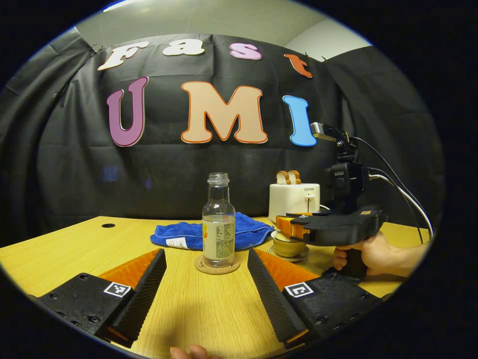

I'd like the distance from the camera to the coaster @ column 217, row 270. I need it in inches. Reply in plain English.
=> The distance from the camera to the coaster @ column 217, row 270 is 9.7 inches.
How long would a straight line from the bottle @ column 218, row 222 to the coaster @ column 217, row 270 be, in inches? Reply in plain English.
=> The bottle @ column 218, row 222 and the coaster @ column 217, row 270 sit about 4.4 inches from each other.
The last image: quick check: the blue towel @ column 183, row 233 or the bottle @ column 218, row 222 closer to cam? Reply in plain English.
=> In the depth comparison of the blue towel @ column 183, row 233 and the bottle @ column 218, row 222, the closer one is the bottle.
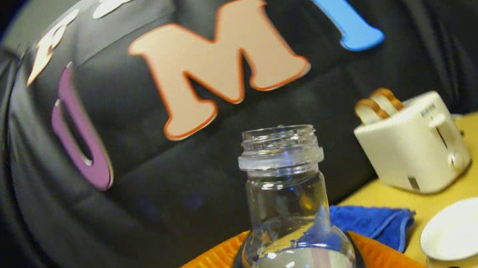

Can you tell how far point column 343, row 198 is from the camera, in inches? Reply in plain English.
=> Point column 343, row 198 has a depth from the camera of 16.8 inches.
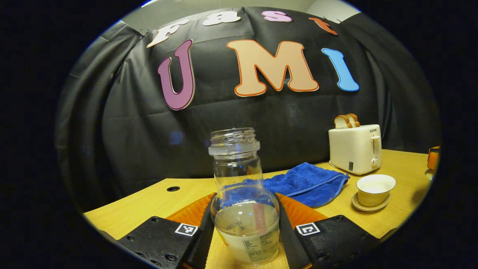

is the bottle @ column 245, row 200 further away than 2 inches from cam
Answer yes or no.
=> Yes
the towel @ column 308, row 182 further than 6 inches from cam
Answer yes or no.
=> Yes
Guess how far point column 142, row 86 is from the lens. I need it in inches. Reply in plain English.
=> The camera is separated from point column 142, row 86 by 19.3 inches.
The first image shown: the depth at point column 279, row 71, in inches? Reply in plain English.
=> The distance from the camera to point column 279, row 71 comes out to 26.1 inches.
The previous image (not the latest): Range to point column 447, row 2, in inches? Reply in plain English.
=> Seen from the camera, point column 447, row 2 lies at a depth of 11.1 inches.
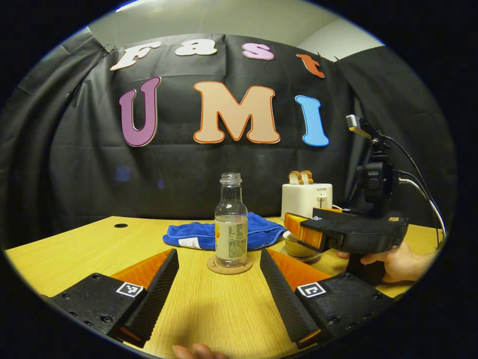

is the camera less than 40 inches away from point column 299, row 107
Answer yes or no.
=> Yes
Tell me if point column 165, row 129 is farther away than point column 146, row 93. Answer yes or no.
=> Yes
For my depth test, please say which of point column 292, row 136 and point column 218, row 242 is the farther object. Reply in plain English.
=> In terms of distance to the camera, between point column 292, row 136 and point column 218, row 242 the larger belongs to point column 292, row 136.
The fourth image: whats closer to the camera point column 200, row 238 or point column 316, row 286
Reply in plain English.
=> Of point column 200, row 238 and point column 316, row 286, nearest the camera position is point column 316, row 286.
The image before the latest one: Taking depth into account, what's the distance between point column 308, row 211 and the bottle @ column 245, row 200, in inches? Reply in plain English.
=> Taking depth into account, point column 308, row 211 and the bottle @ column 245, row 200 are 2.1 inches apart.
